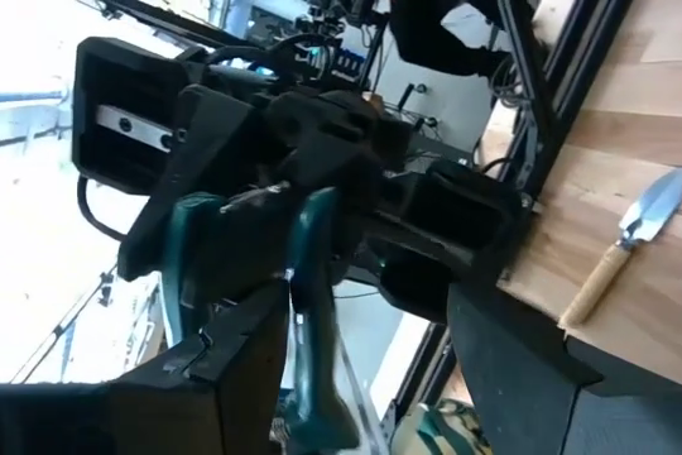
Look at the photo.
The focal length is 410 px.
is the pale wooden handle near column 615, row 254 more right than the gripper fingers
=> Yes
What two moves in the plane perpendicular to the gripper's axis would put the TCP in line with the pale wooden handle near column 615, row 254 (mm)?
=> It's 244 mm right and 95 mm down.
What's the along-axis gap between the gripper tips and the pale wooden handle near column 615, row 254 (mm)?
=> Roughly 253 mm ahead of the tips.
